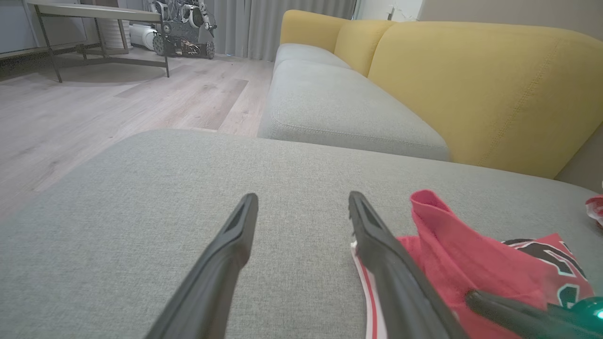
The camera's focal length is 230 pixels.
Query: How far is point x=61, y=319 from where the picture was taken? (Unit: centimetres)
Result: 14.7 centimeters
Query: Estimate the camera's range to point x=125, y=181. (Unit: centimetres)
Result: 27.0 centimeters
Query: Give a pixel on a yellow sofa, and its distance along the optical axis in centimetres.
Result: x=471, y=84, 67.8 centimeters
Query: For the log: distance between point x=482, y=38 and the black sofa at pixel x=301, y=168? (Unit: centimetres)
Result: not in frame
